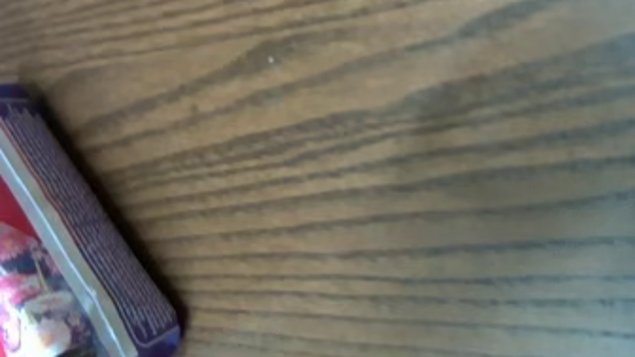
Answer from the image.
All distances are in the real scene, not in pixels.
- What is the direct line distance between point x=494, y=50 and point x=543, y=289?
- 6.2 cm
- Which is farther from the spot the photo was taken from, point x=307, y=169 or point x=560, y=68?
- point x=307, y=169
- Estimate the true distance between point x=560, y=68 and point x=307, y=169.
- 8.3 cm
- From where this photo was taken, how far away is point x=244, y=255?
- 21.8 cm
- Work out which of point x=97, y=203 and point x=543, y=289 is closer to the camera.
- point x=543, y=289
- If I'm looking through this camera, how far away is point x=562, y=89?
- 13.3 cm
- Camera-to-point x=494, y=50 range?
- 14.0 cm
